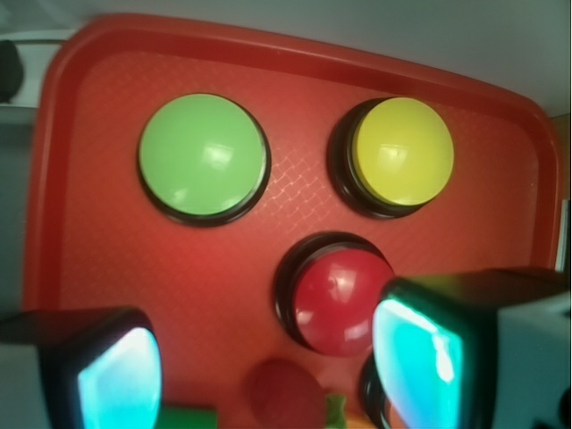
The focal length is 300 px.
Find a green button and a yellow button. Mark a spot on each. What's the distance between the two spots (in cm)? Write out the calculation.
Green button: pixel (203, 154), depth ≈ 16.7 cm
Yellow button: pixel (402, 145), depth ≈ 18.1 cm
Gap in the image plane ≈ 12.1 cm
Depth gap = 18.1 − 16.7 = 1.4 cm
Straight-line distance = √(gap in the image plane² + depth gap²) = √(12.1² + 1.4²) = 12.2 cm
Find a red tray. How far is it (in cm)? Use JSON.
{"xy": [102, 248], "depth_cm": 19.0}
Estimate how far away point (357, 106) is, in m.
0.204
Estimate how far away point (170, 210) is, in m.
0.175
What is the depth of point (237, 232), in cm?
20.3
